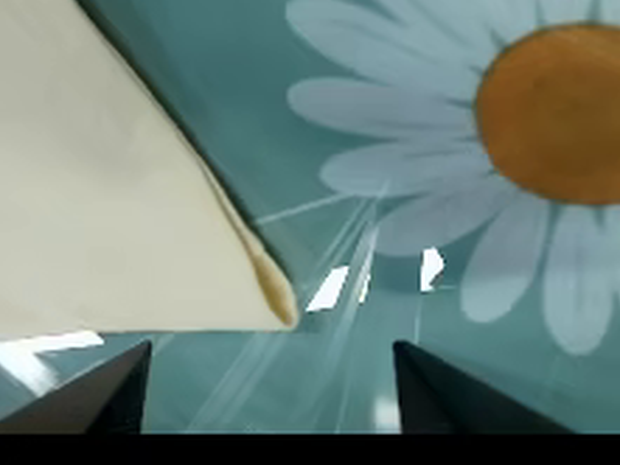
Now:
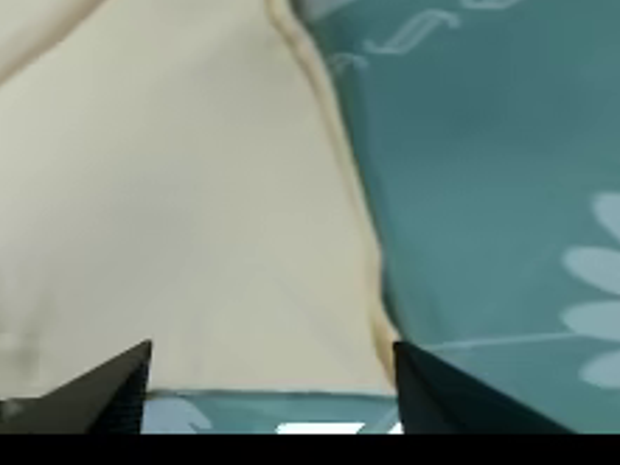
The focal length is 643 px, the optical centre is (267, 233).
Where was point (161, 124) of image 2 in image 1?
out of view
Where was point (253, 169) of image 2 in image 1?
out of view
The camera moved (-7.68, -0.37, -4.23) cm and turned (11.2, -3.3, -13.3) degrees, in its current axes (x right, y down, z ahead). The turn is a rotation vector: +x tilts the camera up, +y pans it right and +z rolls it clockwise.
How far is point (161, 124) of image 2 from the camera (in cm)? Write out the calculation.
In image 1: out of view, so can't triangulate
Estimated depth ≈ 30.8 cm
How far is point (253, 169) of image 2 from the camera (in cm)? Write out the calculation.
In image 1: out of view, so can't triangulate
Estimated depth ≈ 28.0 cm
